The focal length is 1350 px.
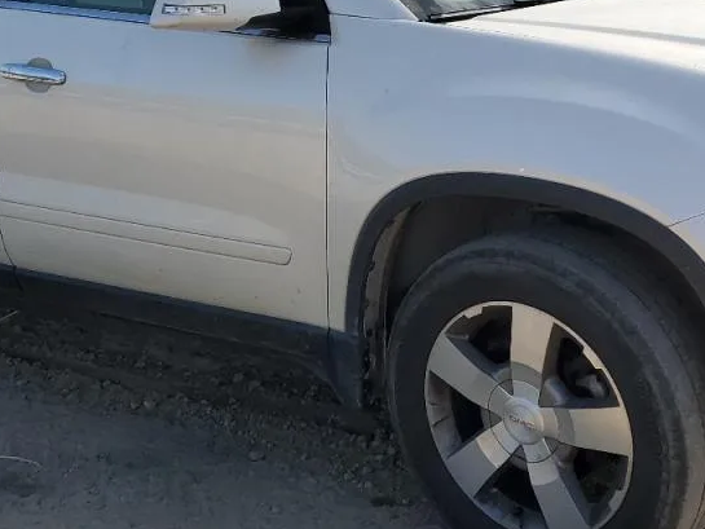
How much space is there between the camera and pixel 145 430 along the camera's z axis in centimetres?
444

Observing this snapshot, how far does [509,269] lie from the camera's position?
3.17 m

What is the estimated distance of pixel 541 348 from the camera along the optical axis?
10.5 feet

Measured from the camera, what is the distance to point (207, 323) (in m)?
3.89

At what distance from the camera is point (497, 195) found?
10.4 feet

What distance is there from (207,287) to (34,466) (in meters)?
0.90

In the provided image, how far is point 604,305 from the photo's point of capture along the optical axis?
3.04m

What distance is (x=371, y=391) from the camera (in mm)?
3728

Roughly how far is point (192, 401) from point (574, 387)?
175cm

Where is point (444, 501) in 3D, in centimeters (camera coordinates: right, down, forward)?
(24, 61, 352)

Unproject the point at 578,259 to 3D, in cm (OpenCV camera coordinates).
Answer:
(52, -1, 311)

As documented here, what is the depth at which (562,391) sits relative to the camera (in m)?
3.24

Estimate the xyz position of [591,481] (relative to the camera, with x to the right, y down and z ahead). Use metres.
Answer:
(0.60, 0.54, 3.40)

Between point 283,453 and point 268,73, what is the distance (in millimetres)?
1294

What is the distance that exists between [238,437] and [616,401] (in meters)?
1.58

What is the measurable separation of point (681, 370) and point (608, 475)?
0.48 metres

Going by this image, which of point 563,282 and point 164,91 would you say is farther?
point 164,91

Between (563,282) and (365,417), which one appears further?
(365,417)

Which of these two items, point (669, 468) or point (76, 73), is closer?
point (669, 468)

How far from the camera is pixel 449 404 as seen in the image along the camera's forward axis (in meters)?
3.47

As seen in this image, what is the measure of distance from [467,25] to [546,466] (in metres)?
1.10
